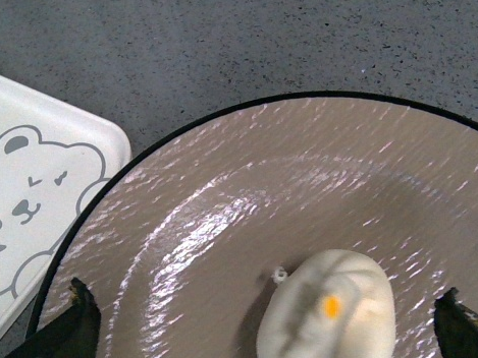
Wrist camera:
Operator: If I wanted my jaws lined up with the plate located at (273, 181), how far would I slide sideways?
Robot: Right: 13 mm
Operator: If we only count the gripper's forward direction, how far is the plate located at (273, 181) from the fingertips?
Robot: About 100 mm
